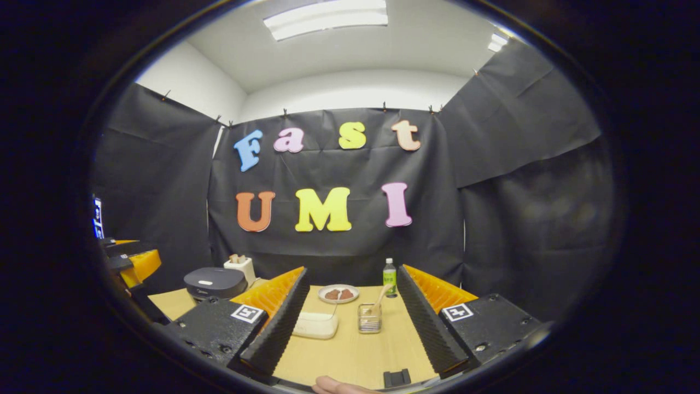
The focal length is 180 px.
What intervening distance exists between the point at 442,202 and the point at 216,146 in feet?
5.979

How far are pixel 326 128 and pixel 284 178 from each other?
542mm

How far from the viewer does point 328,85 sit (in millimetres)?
1846

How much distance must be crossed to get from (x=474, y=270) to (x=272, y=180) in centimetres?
149.9

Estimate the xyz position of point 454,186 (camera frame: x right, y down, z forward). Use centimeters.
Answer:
(70.6, -11.1, 102.8)

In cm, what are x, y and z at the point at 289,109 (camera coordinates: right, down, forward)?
(-55.6, -94.9, 132.7)

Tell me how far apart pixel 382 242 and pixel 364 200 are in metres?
0.323

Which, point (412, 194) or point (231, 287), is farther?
point (412, 194)

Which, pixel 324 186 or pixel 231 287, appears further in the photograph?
pixel 324 186

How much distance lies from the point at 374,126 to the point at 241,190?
3.733ft

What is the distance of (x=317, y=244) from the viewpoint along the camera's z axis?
1.051 m

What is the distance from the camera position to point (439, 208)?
3.327ft

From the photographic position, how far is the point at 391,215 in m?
1.038

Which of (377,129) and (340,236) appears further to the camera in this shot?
(377,129)

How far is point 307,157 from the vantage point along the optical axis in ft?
3.894

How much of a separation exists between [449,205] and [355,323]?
939 millimetres

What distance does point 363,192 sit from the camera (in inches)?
44.25

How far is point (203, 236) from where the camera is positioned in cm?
87.8

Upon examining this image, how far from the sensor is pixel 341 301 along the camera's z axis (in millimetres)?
657

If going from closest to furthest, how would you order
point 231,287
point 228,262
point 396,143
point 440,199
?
point 231,287, point 228,262, point 440,199, point 396,143

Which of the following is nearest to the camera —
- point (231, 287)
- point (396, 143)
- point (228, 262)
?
point (231, 287)

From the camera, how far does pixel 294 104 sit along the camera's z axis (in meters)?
1.785

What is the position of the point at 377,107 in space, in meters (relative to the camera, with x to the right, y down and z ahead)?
(0.231, -0.902, 1.287)
